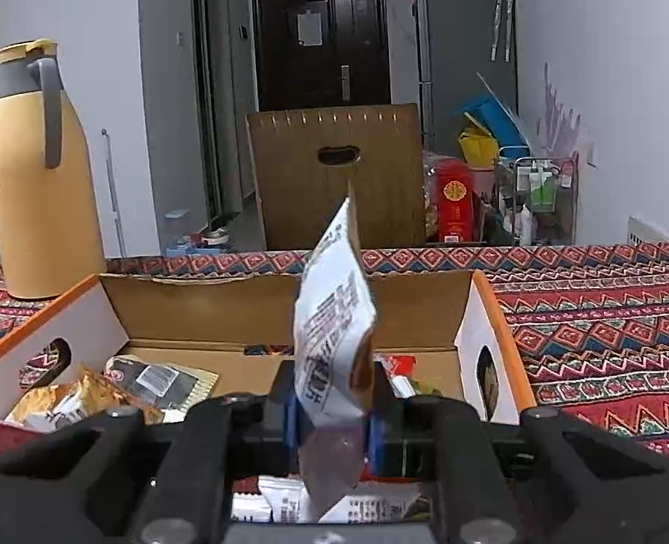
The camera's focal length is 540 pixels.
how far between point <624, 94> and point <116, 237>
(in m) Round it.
2.60 m
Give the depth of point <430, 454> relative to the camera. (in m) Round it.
0.09 m
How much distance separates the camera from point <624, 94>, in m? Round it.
1.39 m
